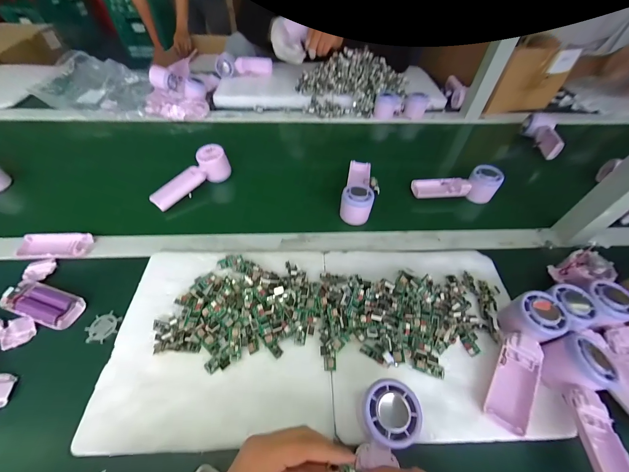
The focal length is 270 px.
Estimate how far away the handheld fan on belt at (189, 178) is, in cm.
52.6
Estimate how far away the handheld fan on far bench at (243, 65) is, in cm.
83.0
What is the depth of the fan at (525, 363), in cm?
32.0
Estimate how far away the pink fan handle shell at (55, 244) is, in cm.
43.2
